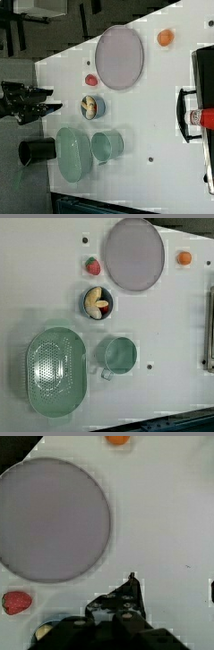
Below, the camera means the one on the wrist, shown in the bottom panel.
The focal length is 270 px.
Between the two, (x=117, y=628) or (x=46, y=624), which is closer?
(x=117, y=628)

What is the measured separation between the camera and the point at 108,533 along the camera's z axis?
1.691 ft

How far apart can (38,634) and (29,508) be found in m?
0.237

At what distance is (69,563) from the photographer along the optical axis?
1.682 ft

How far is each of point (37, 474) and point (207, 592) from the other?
385 mm

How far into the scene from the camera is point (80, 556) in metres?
0.512

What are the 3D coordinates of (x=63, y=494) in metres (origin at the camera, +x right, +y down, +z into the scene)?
(-0.078, -0.089, 0.506)

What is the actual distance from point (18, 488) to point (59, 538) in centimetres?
11.3

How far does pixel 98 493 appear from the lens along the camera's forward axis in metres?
0.509

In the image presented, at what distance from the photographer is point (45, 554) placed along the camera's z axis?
0.511 meters

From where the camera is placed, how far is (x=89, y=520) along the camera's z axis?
0.509 metres

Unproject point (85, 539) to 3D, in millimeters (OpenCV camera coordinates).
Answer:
(-40, -6, 511)

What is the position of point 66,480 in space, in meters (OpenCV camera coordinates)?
(-0.073, -0.113, 0.505)

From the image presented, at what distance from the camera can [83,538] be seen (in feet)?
1.675

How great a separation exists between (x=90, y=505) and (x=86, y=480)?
45 mm

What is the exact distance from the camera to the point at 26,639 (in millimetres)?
547

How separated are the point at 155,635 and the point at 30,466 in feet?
1.555

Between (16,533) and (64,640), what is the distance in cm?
44.1

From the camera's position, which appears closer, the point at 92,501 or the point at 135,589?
the point at 135,589

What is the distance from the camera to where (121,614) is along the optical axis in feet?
0.366

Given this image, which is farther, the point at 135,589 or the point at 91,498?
the point at 91,498
